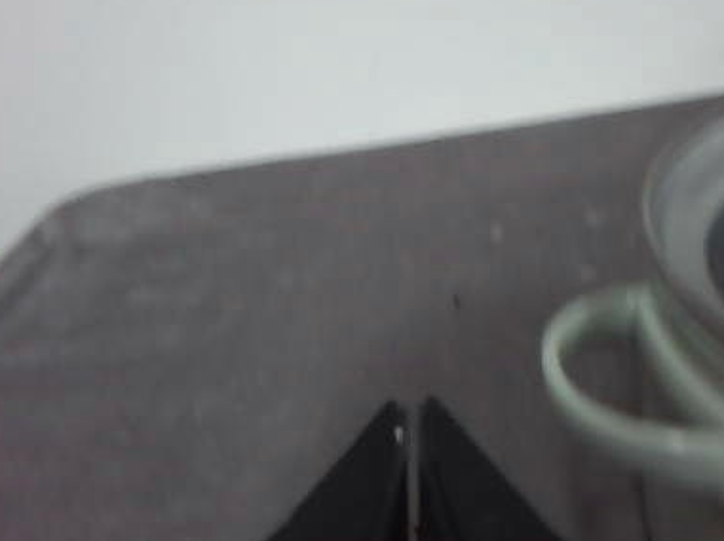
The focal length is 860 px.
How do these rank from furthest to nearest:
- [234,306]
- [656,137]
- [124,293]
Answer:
[656,137]
[124,293]
[234,306]

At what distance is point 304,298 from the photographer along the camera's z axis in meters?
0.550

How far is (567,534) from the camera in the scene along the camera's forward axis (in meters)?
0.342

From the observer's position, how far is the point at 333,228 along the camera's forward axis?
636 millimetres

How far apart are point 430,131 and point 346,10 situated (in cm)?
12.9

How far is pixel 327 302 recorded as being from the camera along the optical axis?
21.25 inches

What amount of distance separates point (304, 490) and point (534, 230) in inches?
10.11

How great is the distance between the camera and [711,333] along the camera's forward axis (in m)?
0.201

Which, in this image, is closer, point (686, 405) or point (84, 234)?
point (686, 405)

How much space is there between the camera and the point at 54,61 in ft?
2.462

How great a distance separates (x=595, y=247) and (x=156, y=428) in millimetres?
280

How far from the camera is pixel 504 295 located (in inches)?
20.00

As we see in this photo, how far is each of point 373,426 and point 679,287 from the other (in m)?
0.128

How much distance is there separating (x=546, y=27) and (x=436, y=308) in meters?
0.327

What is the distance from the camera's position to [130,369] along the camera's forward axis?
0.517 metres

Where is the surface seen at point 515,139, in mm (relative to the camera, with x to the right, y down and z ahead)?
(132, -112, 728)

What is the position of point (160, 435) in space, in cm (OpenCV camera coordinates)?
(-10.1, 8.3, 45.3)

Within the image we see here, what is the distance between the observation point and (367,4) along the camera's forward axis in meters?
0.714

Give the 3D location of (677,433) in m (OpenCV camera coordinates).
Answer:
(0.071, 0.037, 0.194)

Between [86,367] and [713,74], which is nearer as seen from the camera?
[86,367]

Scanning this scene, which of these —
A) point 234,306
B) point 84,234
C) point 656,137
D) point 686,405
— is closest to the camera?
point 686,405

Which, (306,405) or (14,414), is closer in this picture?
(306,405)

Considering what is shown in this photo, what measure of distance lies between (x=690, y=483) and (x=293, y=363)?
12.29 inches
